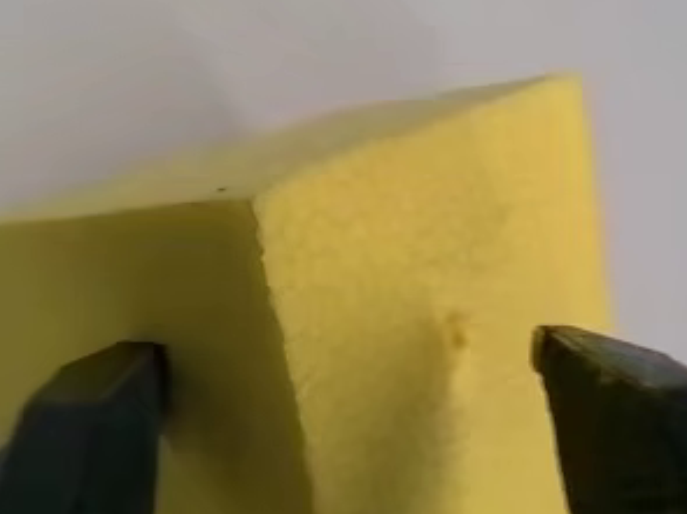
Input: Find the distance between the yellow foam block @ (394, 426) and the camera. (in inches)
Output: around 3.9 inches
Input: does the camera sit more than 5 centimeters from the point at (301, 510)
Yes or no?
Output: yes
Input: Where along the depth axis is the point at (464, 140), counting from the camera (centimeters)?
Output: around 11.6 centimeters
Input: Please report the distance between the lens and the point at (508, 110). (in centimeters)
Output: around 12.7 centimeters
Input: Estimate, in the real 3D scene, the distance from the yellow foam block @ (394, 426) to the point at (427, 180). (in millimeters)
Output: around 29 millimeters
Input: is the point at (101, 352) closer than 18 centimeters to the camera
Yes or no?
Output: yes
